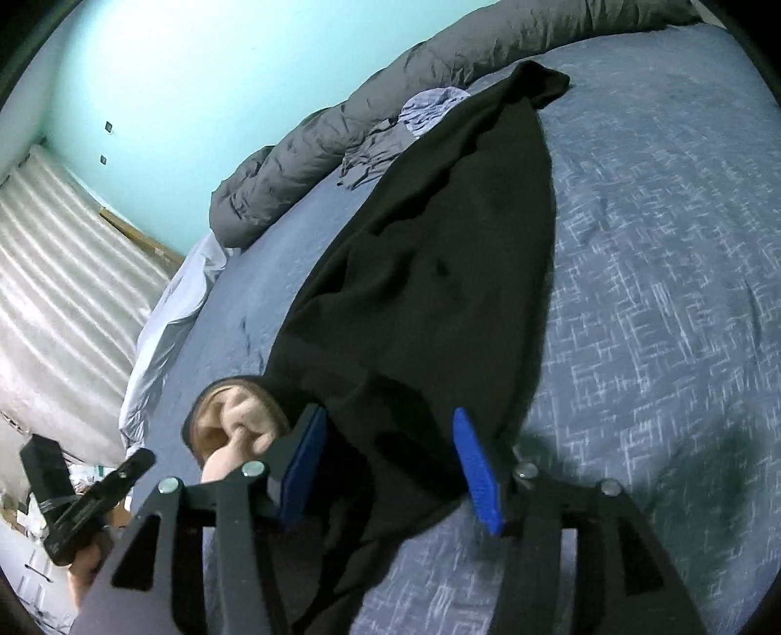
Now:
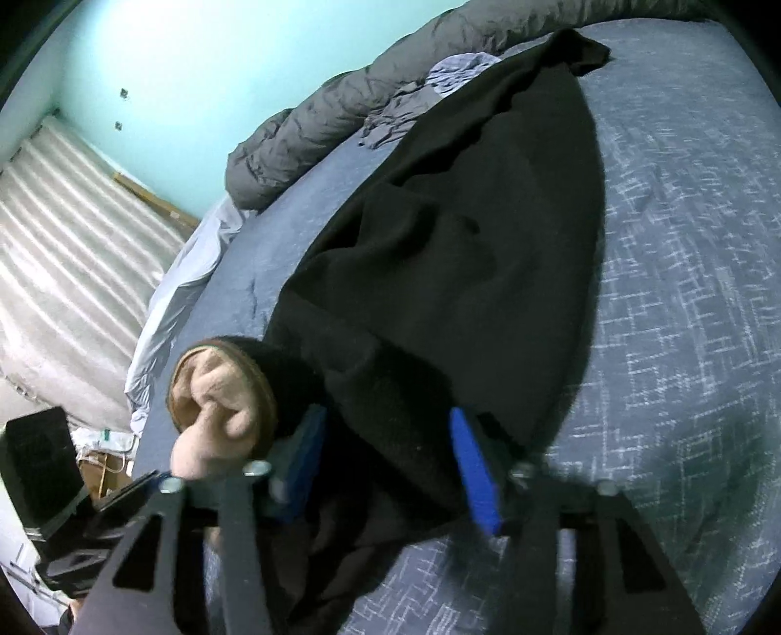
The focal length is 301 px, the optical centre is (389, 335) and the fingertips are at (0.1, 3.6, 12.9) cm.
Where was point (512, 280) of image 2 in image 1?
[478, 312]
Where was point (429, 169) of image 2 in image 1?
[404, 216]
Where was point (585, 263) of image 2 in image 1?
[535, 295]
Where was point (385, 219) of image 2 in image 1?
[368, 266]
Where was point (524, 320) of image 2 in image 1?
[487, 345]
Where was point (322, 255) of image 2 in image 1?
[315, 299]
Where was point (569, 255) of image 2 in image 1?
[523, 287]
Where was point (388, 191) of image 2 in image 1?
[369, 239]
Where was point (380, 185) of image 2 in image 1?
[361, 234]
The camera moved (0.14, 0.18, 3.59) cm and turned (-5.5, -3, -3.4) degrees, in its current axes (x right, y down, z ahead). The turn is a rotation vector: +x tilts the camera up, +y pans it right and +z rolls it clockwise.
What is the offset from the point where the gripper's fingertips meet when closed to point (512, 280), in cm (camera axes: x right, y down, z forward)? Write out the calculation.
Match in image 1: (478, 312)
Lens distortion: too large to triangulate
Depth ≈ 14.4 cm
Right of the camera ≈ 6.3 cm
Down from the camera ≈ -2.8 cm
From the fingertips = (right, down, depth) - fingertips = (6.3, -2.8, 14.4) - (0.1, 3.6, 12.9) = (6.2, -6.4, 1.5) cm
Between the fingers? no
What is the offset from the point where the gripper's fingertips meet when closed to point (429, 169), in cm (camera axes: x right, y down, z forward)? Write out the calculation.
Match in image 1: (404, 216)
Lens distortion: too large to triangulate
Depth ≈ 23.5 cm
Right of the camera ≈ 3.5 cm
Down from the camera ≈ -14.7 cm
From the fingertips = (right, down, depth) - fingertips = (3.5, -14.7, 23.5) - (0.1, 3.6, 12.9) = (3.4, -18.3, 10.6) cm
Between the fingers? no
